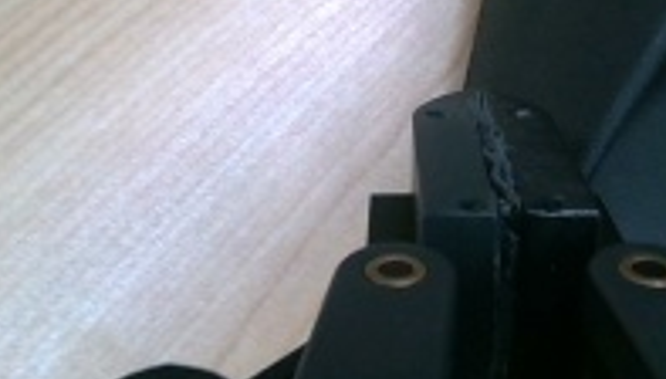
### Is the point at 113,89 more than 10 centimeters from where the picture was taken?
Yes

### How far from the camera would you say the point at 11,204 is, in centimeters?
Estimated at 12.8 centimeters.

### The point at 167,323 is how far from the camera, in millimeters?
About 126 millimeters.

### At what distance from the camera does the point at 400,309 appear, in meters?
Roughly 0.070 meters.

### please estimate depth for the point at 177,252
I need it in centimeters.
Maybe 12.9 centimeters.

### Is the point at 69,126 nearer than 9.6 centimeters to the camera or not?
No

